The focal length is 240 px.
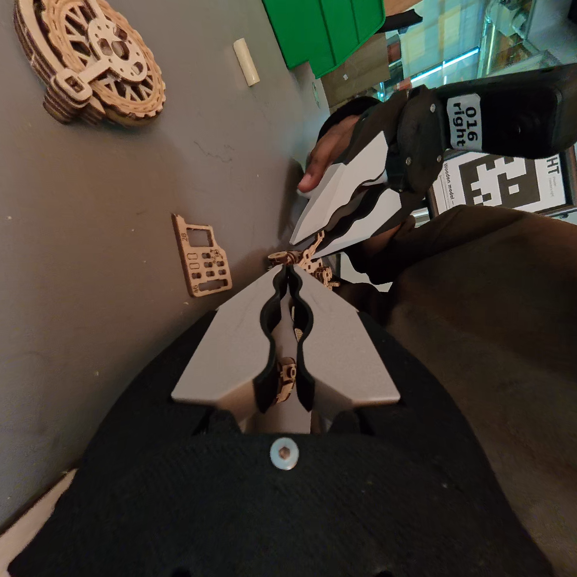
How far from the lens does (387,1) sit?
1.785 meters

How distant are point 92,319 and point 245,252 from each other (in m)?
0.092

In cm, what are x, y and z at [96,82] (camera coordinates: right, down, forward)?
(-5.8, -6.3, 7.4)

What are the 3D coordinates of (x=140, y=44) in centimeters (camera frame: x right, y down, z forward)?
(-5.2, -8.6, 8.6)

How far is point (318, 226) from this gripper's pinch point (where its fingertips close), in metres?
0.042

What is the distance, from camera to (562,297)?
22.4 cm

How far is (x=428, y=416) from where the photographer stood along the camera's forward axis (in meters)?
0.061

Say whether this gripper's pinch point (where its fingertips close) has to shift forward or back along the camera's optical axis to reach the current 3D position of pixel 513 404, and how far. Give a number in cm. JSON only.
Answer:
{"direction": "forward", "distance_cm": 4.4}

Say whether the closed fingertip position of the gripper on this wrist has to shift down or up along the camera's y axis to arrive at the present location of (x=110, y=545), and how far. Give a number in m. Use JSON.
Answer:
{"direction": "down", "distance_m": 0.056}

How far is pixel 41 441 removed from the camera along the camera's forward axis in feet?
0.205

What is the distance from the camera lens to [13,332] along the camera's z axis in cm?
6.1

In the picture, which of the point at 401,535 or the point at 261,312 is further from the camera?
the point at 261,312

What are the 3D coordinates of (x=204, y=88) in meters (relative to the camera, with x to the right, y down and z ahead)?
(-0.048, -0.115, 0.140)

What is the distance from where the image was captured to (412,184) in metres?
0.203

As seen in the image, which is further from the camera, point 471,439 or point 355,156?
point 355,156

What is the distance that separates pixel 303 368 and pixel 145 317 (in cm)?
6.3

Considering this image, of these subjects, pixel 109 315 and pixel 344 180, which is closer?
pixel 109 315

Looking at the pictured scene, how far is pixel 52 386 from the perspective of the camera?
0.066m

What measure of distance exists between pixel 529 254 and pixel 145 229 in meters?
0.361

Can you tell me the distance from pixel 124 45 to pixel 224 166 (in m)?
0.072

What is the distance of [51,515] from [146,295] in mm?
63

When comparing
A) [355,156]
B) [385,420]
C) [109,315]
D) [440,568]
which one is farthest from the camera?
[355,156]

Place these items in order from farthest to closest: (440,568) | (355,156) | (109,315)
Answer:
(355,156), (109,315), (440,568)

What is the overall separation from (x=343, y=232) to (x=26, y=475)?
0.615 feet

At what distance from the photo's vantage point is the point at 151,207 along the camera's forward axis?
100mm

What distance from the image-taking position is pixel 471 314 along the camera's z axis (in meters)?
0.251

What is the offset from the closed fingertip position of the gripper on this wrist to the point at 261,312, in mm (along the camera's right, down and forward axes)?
(-11, 24, -58)
